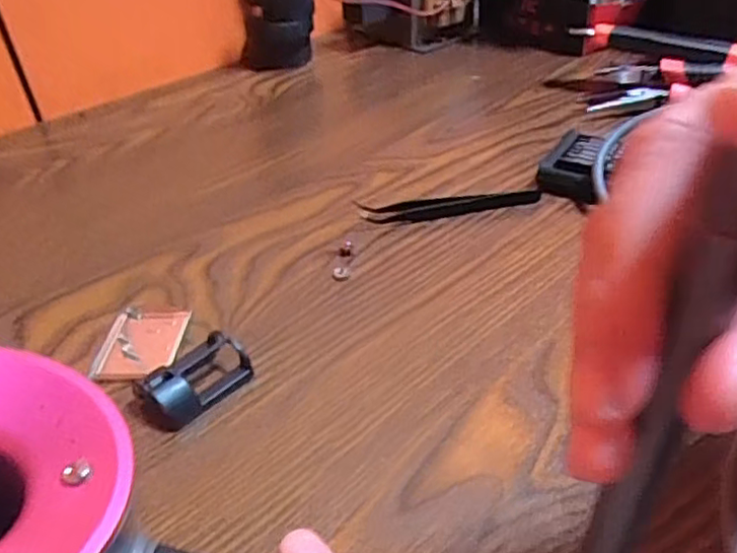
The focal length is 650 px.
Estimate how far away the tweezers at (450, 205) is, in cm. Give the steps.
Edges: (362, 217), (541, 196)
Actual size across the line of sight ≈ 11.1 cm
Apparent size = √((541 − 362)² + (217 − 196)²) = 180 px
Depth = focal length × actual size / apparent size = 650 × 11.1 / 180 = 40.1 cm
